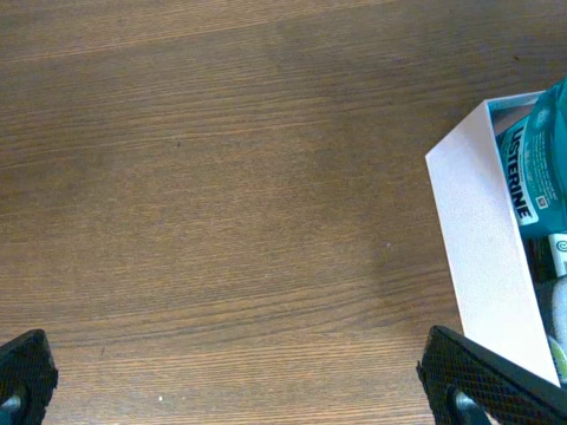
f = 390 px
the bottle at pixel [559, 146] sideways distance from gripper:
0.15 m right.
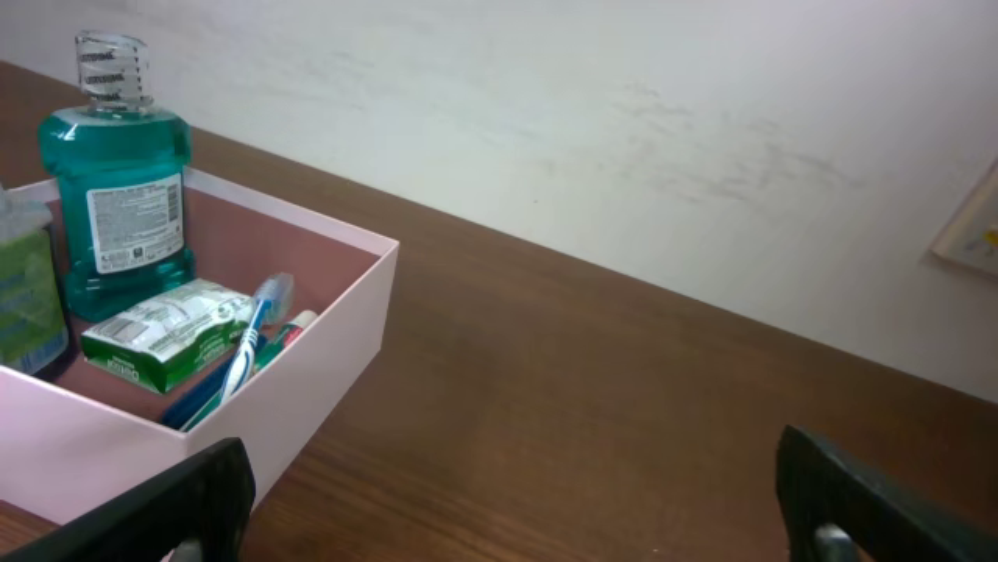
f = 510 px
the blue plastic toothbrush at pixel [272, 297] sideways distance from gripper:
0.15 m left.
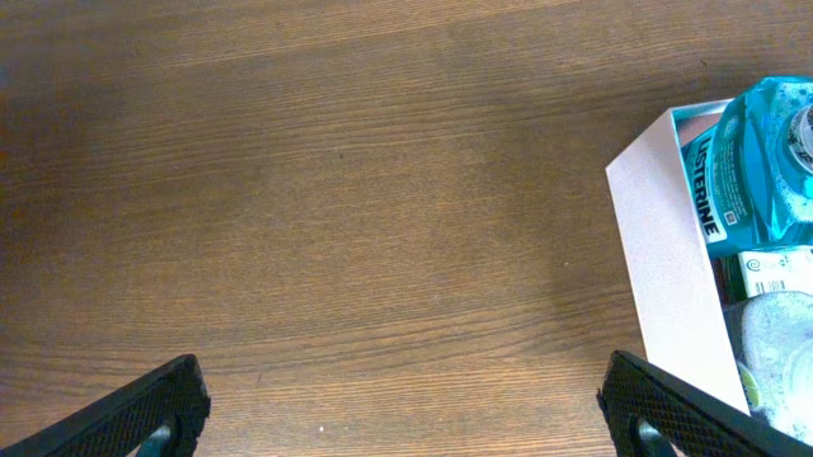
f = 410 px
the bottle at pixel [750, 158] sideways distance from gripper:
0.15 m right.
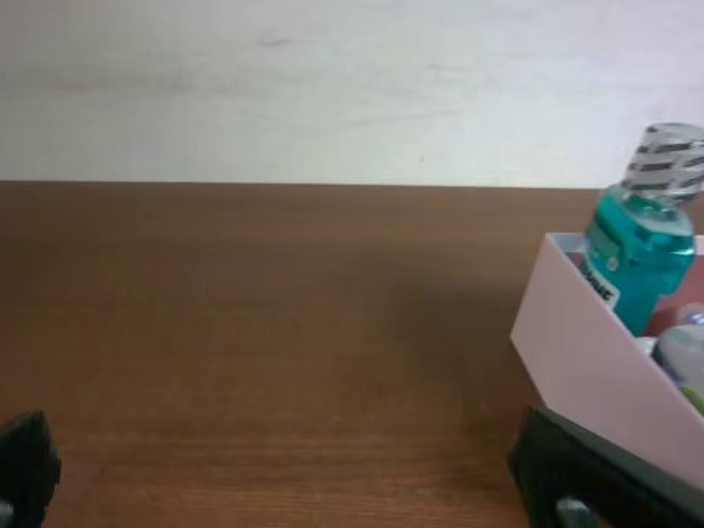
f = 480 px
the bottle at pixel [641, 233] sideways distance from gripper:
0.18 m right.
